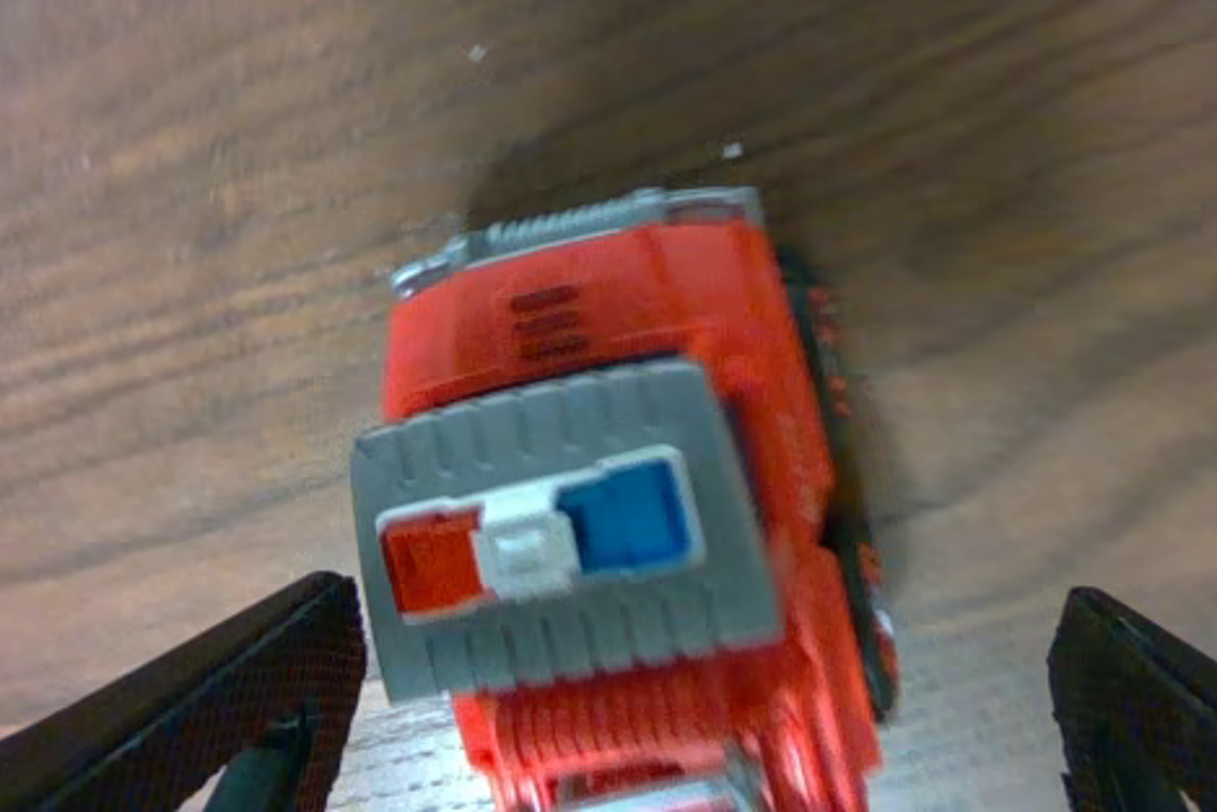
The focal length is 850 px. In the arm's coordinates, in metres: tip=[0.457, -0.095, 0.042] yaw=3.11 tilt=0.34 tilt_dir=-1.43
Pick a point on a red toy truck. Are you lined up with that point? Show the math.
Red toy truck: pixel (618, 561)
Spot straight below the gripper: (693, 650)
Offset right in the picture ≈ -0.008 m
Offset up in the picture ≈ 0.011 m
Picture right, in the arm's axes = (cos(yaw), sin(yaw)) = (cos(3.11), sin(3.11)) = (-1.000, 0.032)
Picture up, in the arm's axes = (-sin(yaw), cos(yaw)) = (-0.032, -1.000)
Move = offset right × picture right + offset up × picture up = -0.008 × (-1.000, 0.032) + 0.011 × (-0.032, -1.000) = (0.008, -0.011) m
New position = tip + move = (0.457, -0.095) + (0.008, -0.011) = (0.465, -0.106) m
Length of the move = √(0.008² + (-0.011)²) = 0.014 m
Lined up (within 0.02 m)? 0.014 < 0.02, so yes
